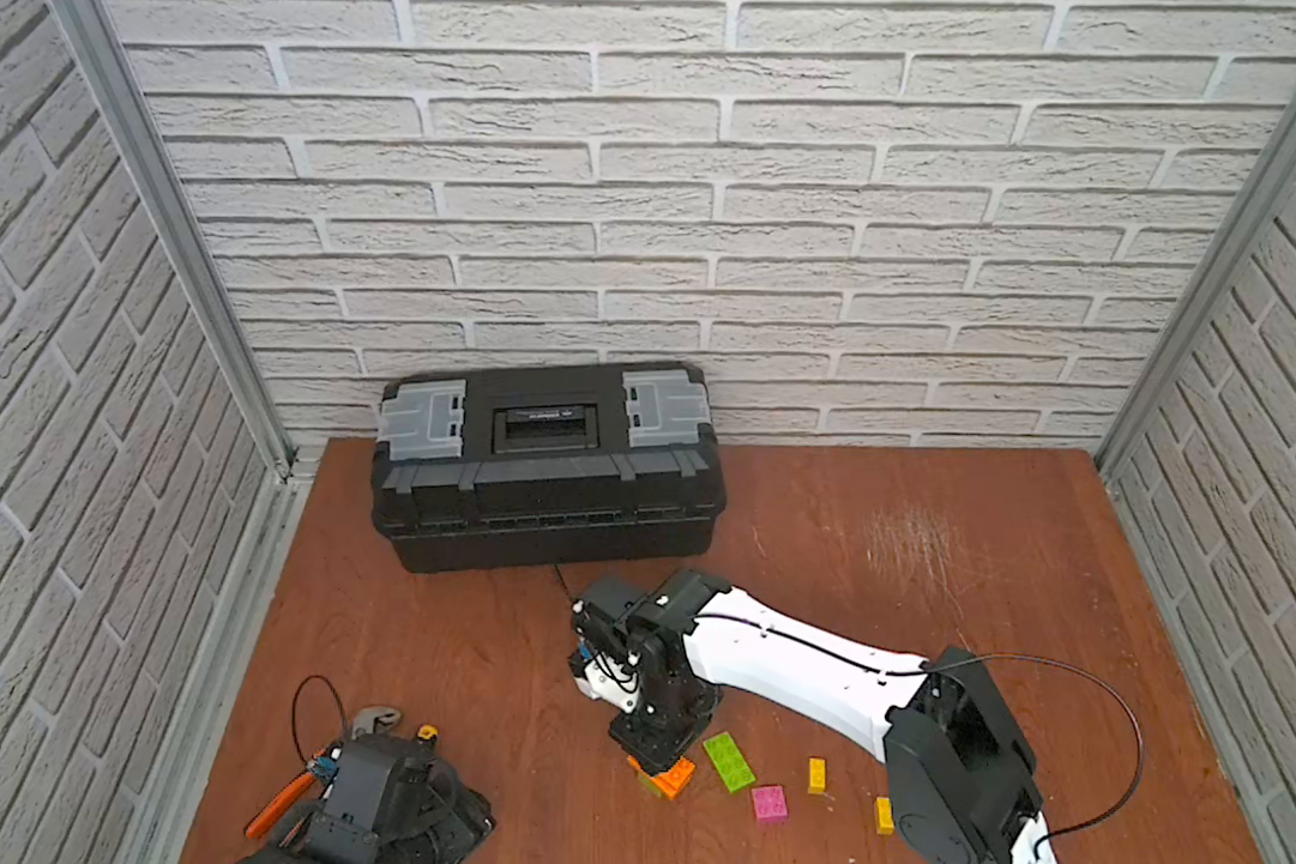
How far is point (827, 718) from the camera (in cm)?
60.6
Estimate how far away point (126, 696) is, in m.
0.917
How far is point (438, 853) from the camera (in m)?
0.693
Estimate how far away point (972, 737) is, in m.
0.593
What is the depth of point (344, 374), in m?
1.164
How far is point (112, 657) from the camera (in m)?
0.887
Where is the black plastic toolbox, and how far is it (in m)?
(535, 470), 0.979 m
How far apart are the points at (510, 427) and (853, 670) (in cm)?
57.1
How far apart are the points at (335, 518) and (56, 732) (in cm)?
43.4
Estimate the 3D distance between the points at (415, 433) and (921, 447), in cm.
71.4
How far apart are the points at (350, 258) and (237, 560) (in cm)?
43.3
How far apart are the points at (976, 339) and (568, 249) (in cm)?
53.1
